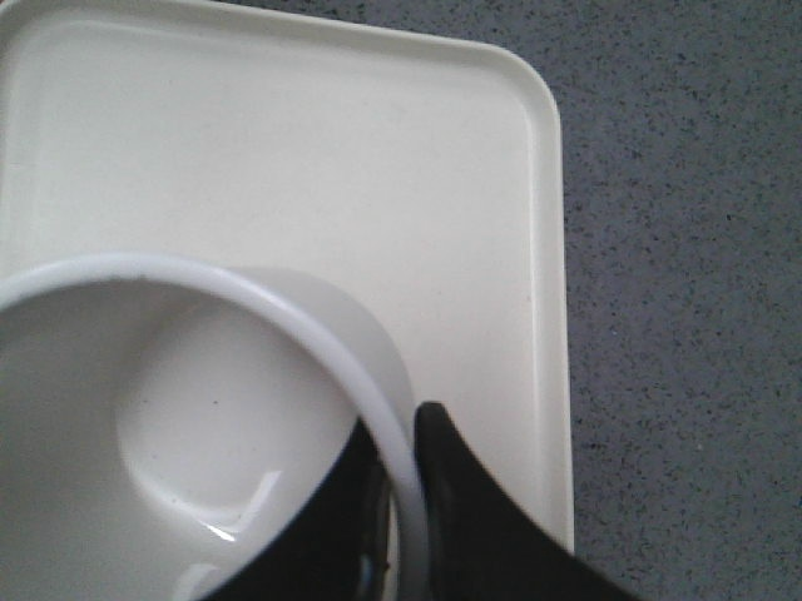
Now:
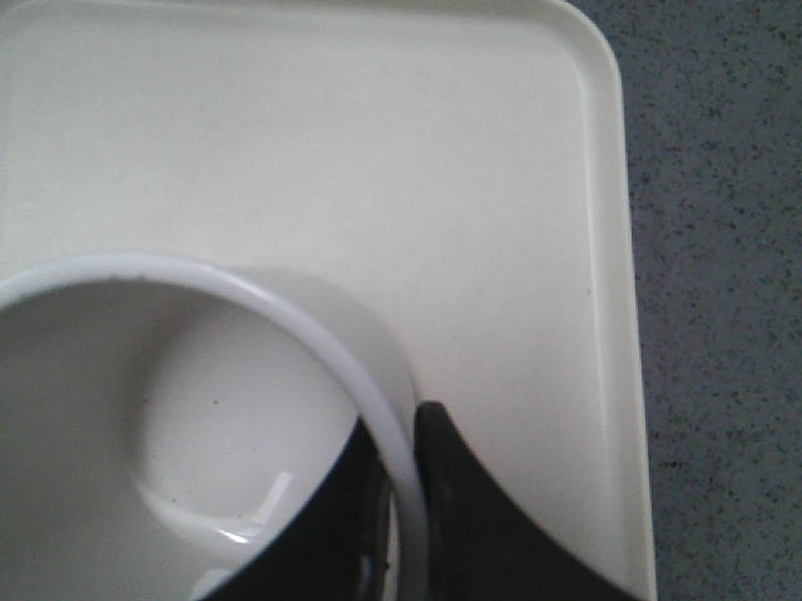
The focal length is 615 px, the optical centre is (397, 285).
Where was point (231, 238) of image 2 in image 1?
[228, 239]
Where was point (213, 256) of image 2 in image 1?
[212, 254]
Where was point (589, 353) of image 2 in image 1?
[527, 350]
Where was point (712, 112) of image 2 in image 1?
[634, 154]
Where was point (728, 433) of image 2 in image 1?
[638, 422]
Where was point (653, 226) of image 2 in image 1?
[583, 246]
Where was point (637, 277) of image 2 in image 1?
[568, 288]
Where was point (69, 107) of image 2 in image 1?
[91, 118]
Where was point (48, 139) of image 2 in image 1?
[71, 145]
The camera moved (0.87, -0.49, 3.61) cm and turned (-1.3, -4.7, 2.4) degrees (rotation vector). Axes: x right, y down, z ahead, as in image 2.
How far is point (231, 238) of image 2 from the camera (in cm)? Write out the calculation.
Same point in image 1: (228, 239)
Lens distortion: small
Corrected for the turn = (228, 239) rotated by (1.3, 4.7, -2.4) degrees = (279, 232)
Shift in x = 279 - 231 = 48 px
Pixels from centre = 279 - 397 = -118 px
Depth = (focal length · move right - pixels from centre · move ahead) / shift = (615 · 0.87 - (-118) · 3.61) / 48 = (535.05 - (-425.98)) / 48 = 961.03 / 48 = 20.0 cm
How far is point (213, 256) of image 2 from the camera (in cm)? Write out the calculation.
Same point in image 1: (212, 254)
Lens distortion: small
Corrected for the turn = (212, 254) rotated by (1.3, 4.7, -2.4) degrees = (264, 247)
Shift in x = 264 - 213 = 51 px
Pixels from centre = 264 - 397 = -133 px
Depth = (focal length · move right - pixels from centre · move ahead) / shift = (615 · 0.87 - (-133) · 3.61) / 51 = (535.05 - (-480.13)) / 51 = 1015.18 / 51 = 19.9 cm
